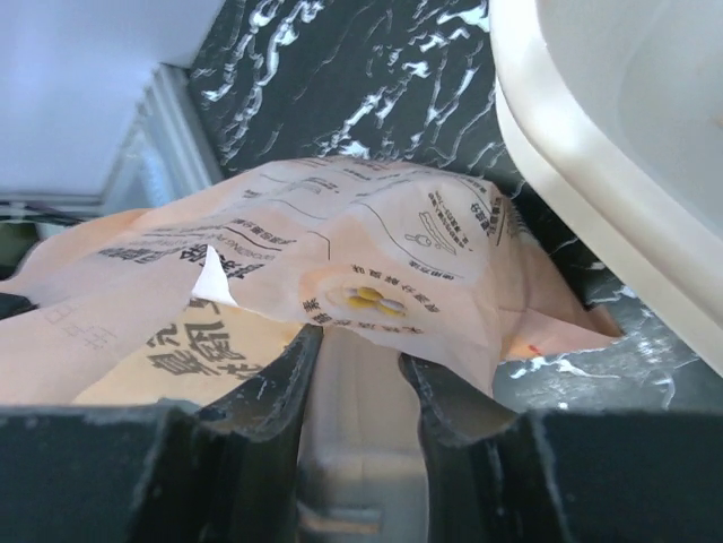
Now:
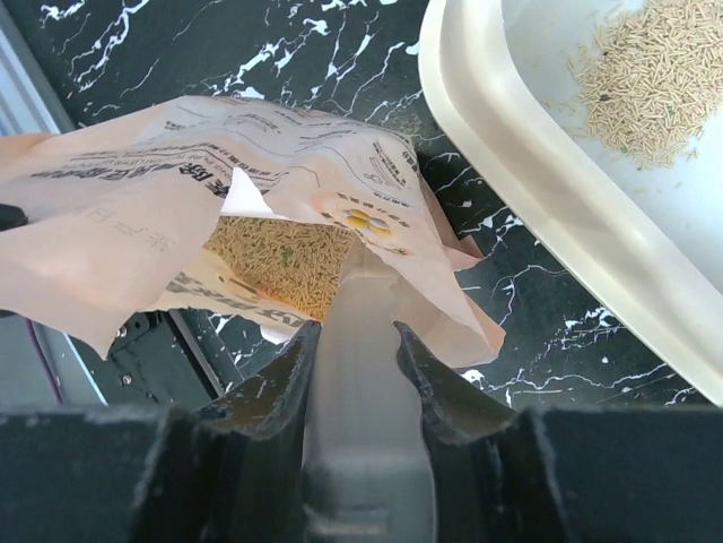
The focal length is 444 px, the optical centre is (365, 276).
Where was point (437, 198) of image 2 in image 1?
[553, 259]
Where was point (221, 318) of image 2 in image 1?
hidden
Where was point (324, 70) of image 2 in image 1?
[424, 115]
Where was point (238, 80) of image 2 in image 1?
[346, 136]
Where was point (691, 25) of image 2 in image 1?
out of view
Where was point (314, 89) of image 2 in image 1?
[415, 137]
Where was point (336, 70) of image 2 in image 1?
[437, 114]
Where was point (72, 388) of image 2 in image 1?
hidden
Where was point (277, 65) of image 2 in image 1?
[379, 115]
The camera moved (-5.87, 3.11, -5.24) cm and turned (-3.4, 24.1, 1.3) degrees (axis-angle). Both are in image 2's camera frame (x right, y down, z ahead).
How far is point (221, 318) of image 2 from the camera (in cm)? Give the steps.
In image 1: hidden, so can't triangulate
Depth ≈ 41.6 cm
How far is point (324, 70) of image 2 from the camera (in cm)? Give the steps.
In image 1: (424, 115)
Lens distortion: small
With the camera's turn undone = (424, 115) rotated by (3.4, -24.1, -1.3) degrees = (228, 79)
Parallax in x = 228 - 324 = -96 px
Pixels from centre = 228 - 365 = -137 px
Depth = (focal length * move right - pixels from centre * move ahead) / parallax = (444 * (-5.87) - (-137) * (-5.24)) / (-96) = (-2606.28 - 717.88) / (-96) = -3324.16 / (-96) = 34.6 cm
